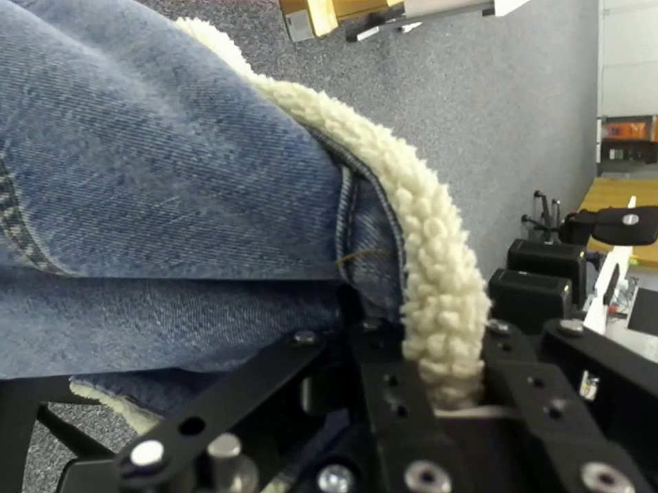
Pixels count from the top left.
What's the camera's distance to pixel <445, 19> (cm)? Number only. 297.6
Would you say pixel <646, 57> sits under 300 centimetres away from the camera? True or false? False
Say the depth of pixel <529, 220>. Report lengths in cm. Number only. 465.7
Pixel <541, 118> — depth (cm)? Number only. 464.1
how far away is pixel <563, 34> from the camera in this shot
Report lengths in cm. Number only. 484.1
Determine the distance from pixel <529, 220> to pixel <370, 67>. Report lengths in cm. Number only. 288.5
